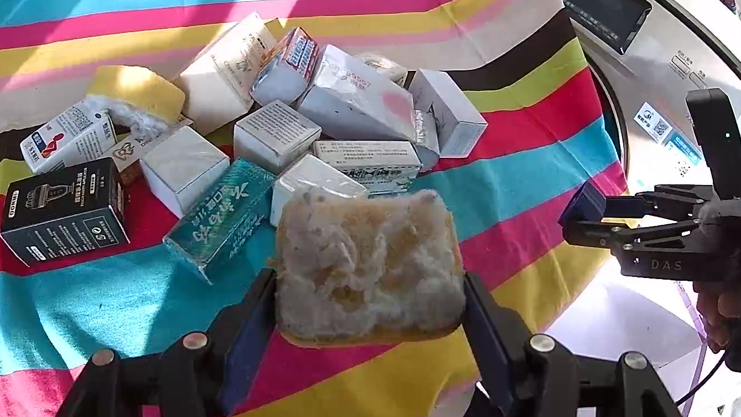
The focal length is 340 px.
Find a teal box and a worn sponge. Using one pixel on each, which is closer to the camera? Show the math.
Teal box: at (210, 234), depth ≈ 15.6 cm
Worn sponge: at (363, 269), depth ≈ 10.4 cm
Comparison: 10.4 < 15.6
Closer: worn sponge
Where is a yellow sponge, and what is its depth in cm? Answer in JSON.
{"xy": [139, 99], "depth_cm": 16.9}
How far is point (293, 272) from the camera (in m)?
0.10
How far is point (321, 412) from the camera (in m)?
0.15
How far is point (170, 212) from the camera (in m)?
0.19
